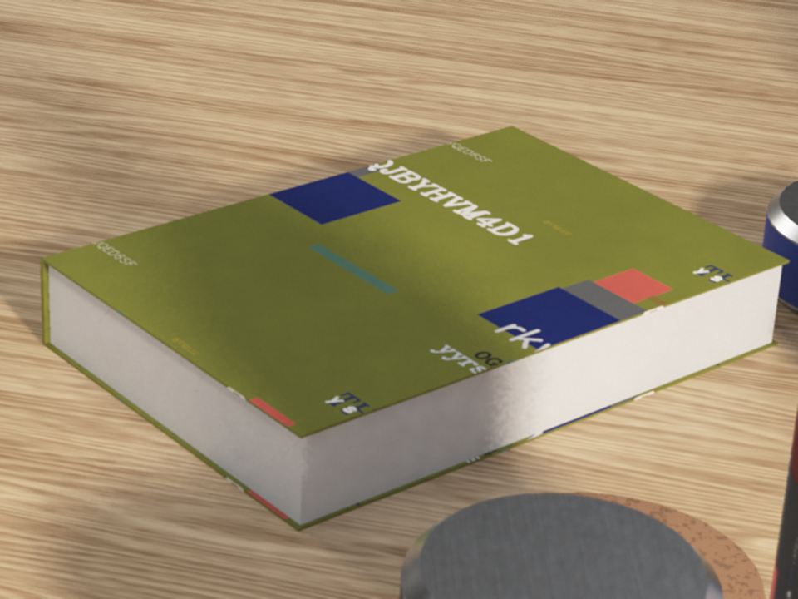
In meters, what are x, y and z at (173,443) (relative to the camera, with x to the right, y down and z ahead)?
(-0.077, 0.049, 0.785)

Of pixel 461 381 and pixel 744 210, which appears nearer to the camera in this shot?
pixel 461 381

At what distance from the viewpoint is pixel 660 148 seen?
103.7cm

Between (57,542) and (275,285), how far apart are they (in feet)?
0.449

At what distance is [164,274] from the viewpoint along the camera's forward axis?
82.0cm

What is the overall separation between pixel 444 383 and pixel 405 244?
106 mm

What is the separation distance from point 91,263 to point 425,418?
0.477 feet

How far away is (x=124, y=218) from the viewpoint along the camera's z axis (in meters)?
0.945

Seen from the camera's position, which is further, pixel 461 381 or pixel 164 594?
pixel 461 381

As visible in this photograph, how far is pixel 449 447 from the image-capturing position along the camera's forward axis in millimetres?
773

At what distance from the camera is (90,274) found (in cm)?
81.8

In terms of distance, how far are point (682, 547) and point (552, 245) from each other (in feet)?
1.079

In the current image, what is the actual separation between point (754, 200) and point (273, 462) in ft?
1.076

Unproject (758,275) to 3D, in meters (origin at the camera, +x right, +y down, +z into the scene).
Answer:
(0.132, -0.009, 0.849)

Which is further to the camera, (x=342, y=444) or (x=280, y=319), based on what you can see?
(x=280, y=319)

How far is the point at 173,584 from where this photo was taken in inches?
27.91

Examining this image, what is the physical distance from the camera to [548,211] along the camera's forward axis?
884 millimetres

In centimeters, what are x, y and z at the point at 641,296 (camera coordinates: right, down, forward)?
(8.6, -0.1, 82.2)

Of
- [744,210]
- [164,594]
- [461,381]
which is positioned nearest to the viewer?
[164,594]

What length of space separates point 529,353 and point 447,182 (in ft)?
0.467

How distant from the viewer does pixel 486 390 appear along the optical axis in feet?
2.541

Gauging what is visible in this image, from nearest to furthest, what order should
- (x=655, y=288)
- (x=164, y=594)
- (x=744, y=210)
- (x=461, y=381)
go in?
(x=164, y=594)
(x=461, y=381)
(x=655, y=288)
(x=744, y=210)

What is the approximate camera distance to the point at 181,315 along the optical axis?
2.599ft
